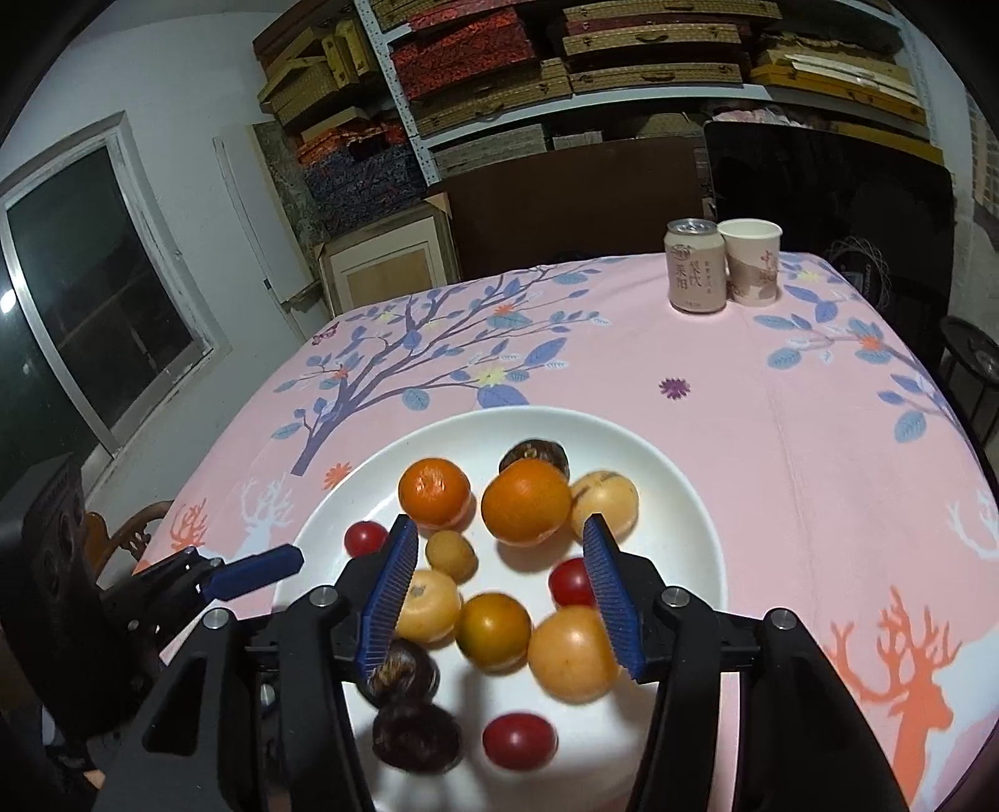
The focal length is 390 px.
Estimate the distance between the camera and the can located at column 695, row 246.
0.31 m
Before I do anything, I need to know how wide the orange located at column 529, row 500 is.
0.05 m
How far is the tomato located at column 515, row 739 from where the picture was taken?
0.12 m
